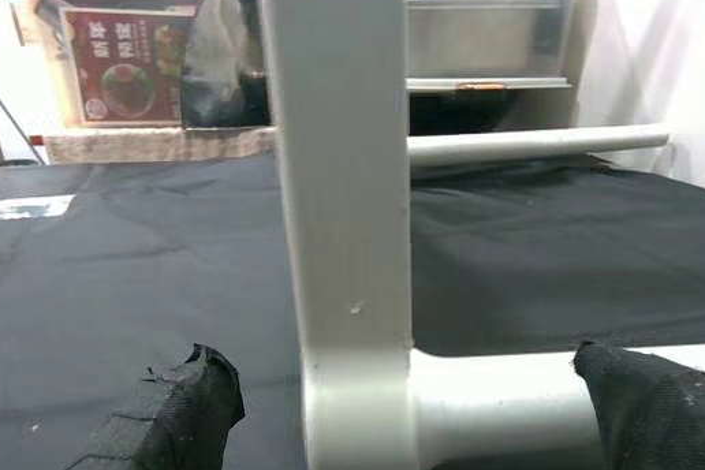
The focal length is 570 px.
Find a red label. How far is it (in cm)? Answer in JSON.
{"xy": [127, 52], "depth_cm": 98.7}
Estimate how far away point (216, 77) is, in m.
1.022
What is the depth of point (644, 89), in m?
0.731
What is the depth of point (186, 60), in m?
1.006
